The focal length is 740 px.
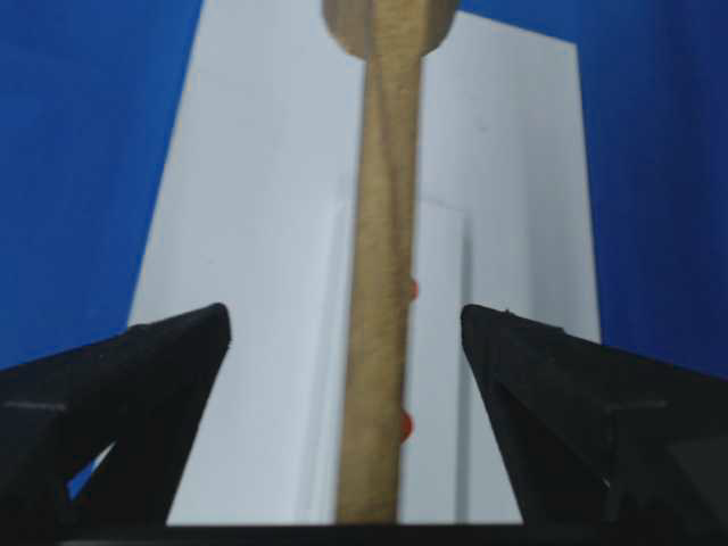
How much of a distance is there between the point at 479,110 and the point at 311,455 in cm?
22.6

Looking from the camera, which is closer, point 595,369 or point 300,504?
point 595,369

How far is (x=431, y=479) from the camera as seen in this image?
11.75 inches

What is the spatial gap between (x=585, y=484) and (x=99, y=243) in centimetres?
26.5

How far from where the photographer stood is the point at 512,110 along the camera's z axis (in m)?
0.427

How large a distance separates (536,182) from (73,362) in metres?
0.344

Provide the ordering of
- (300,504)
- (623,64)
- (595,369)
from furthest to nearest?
1. (623,64)
2. (300,504)
3. (595,369)

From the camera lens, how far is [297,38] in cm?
40.5

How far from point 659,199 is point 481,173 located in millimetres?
117

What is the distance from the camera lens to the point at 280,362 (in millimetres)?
322

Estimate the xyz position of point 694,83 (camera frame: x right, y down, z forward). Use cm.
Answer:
(22.3, -13.3, 49.1)

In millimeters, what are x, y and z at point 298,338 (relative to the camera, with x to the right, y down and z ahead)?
(-27, 24, 329)

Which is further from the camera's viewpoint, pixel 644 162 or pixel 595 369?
pixel 644 162

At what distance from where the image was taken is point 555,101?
441mm

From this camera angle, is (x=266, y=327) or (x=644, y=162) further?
(x=644, y=162)

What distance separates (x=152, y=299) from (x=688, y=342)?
0.916 ft

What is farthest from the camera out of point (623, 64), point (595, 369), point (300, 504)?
point (623, 64)

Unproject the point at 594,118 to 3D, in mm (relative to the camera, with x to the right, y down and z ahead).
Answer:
(143, -100, 449)

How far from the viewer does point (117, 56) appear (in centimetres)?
37.5

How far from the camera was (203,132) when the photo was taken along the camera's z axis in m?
0.362

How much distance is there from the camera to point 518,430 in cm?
12.7

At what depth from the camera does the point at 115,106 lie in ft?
1.187

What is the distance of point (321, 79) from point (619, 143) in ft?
0.610
